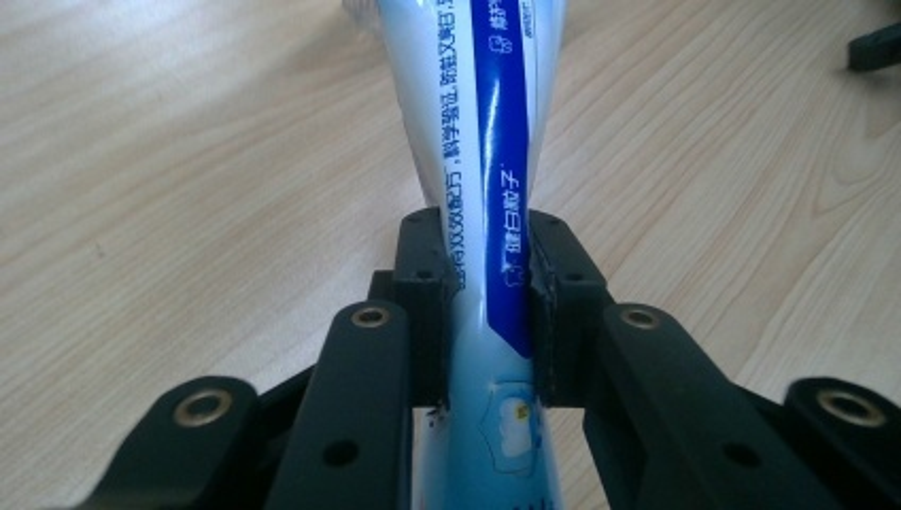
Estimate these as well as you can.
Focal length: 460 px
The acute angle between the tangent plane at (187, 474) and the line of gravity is 45 deg.
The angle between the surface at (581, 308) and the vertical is 61 deg.
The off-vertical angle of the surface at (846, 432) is 49 deg.
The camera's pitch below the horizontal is 67 deg.
